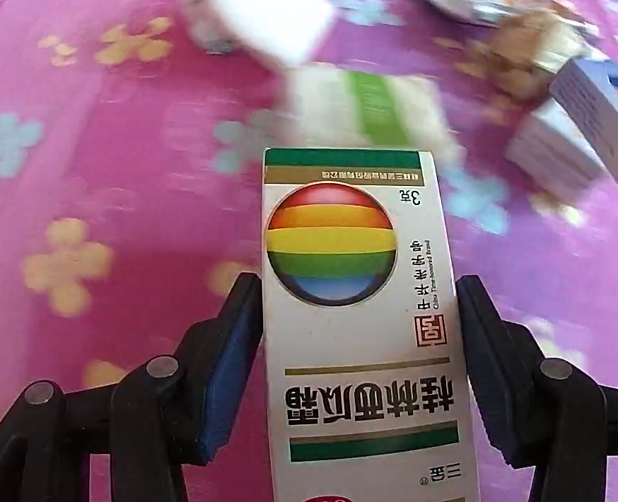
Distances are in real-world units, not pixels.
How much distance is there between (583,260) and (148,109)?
23.7 centimetres

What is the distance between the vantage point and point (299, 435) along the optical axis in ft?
0.311

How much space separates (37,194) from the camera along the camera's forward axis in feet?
0.567

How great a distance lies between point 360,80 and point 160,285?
0.131 m

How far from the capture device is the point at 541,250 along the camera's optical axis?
195 millimetres

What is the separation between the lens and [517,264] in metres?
0.190

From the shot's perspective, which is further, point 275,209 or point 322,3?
point 322,3

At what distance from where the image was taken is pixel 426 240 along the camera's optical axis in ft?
0.373

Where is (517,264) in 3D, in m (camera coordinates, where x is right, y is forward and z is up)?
(0.098, 0.190, -0.009)

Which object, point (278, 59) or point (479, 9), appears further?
point (479, 9)

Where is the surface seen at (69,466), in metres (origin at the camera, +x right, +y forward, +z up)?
(-0.045, 0.066, -0.042)

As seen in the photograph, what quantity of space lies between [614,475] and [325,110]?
223mm

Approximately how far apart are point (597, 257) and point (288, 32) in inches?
7.78

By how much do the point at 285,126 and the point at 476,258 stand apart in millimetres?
105

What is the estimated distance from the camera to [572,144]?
0.587 feet

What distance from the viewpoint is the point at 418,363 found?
0.102 metres

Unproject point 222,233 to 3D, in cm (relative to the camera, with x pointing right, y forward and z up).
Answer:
(-3.6, 17.9, 0.7)

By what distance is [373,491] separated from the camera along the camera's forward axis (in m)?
0.090

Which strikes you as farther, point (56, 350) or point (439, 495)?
point (56, 350)

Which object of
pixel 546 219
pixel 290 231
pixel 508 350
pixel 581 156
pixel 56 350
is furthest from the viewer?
pixel 546 219

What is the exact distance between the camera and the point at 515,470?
0.150 metres

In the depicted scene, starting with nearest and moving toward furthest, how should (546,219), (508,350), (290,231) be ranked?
(508,350) → (290,231) → (546,219)

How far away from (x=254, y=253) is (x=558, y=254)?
149 mm
